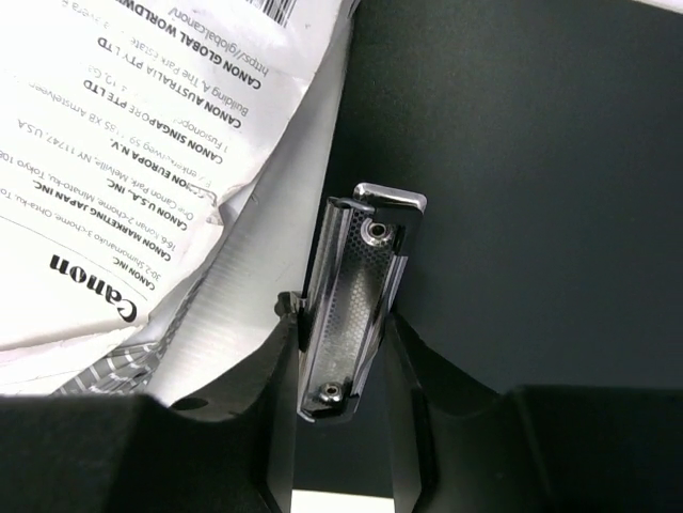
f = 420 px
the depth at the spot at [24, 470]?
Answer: 3.1 centimeters from the camera.
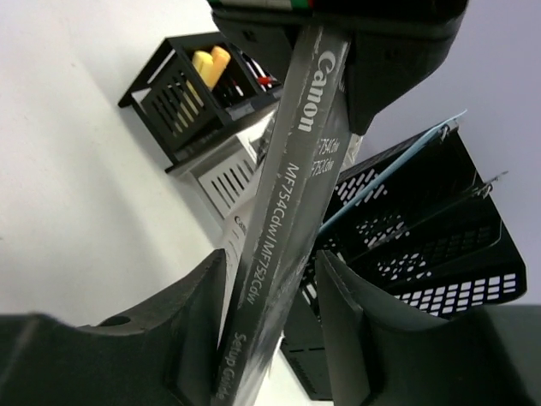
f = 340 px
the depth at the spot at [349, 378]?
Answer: 6.8 centimeters from the camera.
